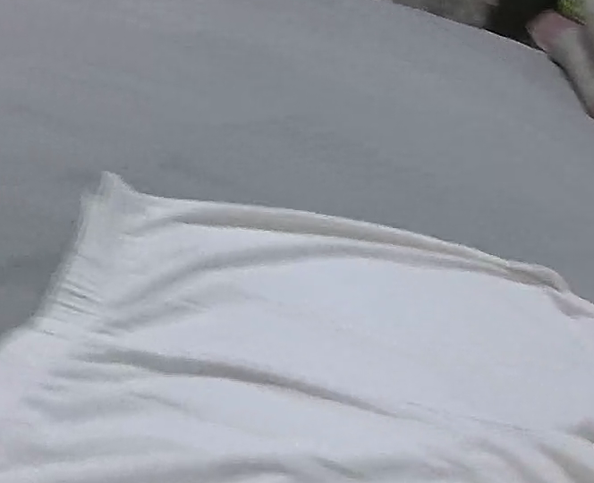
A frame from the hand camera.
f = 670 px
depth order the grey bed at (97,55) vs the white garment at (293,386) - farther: The grey bed.
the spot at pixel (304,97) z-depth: 61.4 centimeters.
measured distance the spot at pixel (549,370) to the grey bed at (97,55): 48.2 centimeters.
